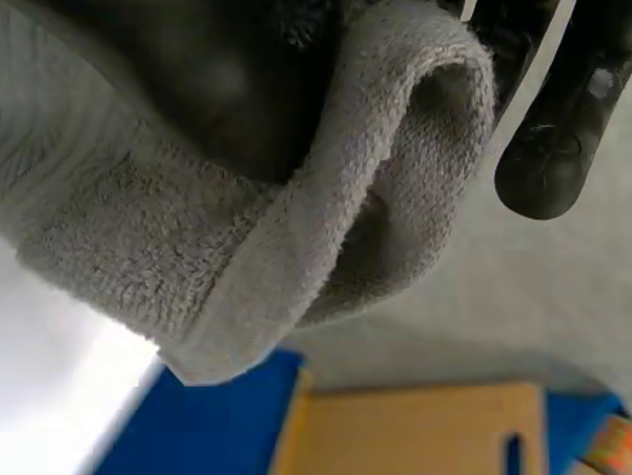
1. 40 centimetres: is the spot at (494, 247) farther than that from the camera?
Yes
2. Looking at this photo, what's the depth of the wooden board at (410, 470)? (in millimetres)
852 millimetres
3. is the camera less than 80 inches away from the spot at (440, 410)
Yes
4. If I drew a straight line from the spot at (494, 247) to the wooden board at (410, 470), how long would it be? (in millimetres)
361 millimetres
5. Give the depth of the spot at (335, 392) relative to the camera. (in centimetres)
109.6 centimetres
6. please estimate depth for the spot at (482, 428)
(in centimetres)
86.1 centimetres
